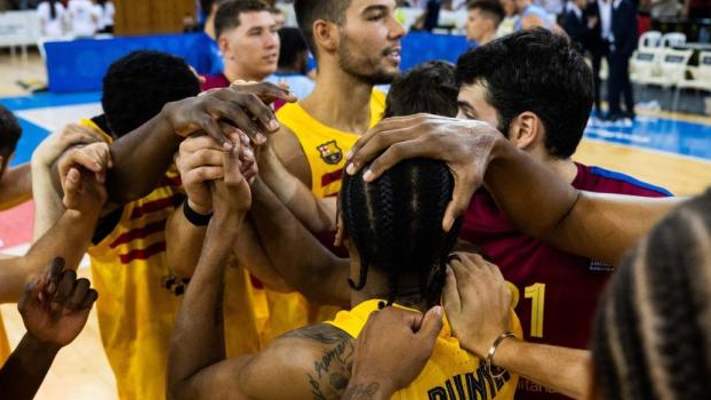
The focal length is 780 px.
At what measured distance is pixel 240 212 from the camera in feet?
6.62

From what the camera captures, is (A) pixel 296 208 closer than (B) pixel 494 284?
No

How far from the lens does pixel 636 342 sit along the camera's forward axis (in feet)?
2.53

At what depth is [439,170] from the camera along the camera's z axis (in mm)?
1669

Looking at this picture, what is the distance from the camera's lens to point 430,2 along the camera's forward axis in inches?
695

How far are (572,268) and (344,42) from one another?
1807mm

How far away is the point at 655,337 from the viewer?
751 mm

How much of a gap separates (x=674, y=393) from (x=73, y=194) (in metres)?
1.80

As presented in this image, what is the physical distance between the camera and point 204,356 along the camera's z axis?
186cm

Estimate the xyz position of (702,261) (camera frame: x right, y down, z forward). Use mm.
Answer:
(324, 57, 746)

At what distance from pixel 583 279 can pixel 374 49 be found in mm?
1744

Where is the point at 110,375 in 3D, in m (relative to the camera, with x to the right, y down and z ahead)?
(-1.59, 1.13, 4.93)

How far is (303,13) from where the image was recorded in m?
3.75

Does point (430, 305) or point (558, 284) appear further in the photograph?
point (558, 284)

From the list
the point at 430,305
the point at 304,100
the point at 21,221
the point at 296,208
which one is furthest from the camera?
the point at 21,221

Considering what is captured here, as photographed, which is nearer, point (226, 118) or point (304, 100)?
point (226, 118)

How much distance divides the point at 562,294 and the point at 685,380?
149 cm

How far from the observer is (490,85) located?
7.77ft

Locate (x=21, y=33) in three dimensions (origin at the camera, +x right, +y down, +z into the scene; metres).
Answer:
(-9.24, -4.60, 21.03)

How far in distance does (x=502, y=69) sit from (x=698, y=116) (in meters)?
11.9

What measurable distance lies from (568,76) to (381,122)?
2.64 feet

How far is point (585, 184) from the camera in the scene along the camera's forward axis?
93.3 inches

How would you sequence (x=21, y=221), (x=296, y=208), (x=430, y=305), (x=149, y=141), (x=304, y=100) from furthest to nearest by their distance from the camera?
(x=21, y=221)
(x=304, y=100)
(x=296, y=208)
(x=149, y=141)
(x=430, y=305)
